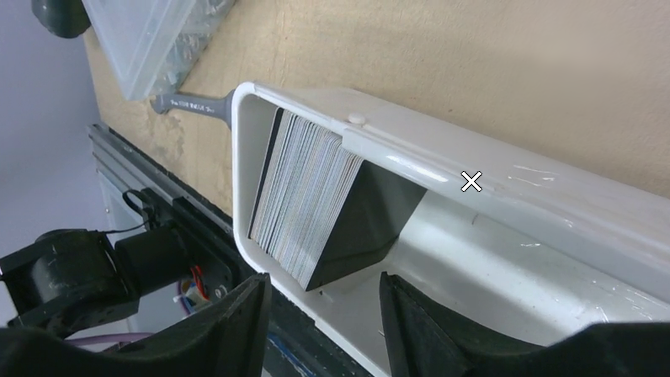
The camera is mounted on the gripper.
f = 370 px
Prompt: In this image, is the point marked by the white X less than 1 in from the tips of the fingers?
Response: No.

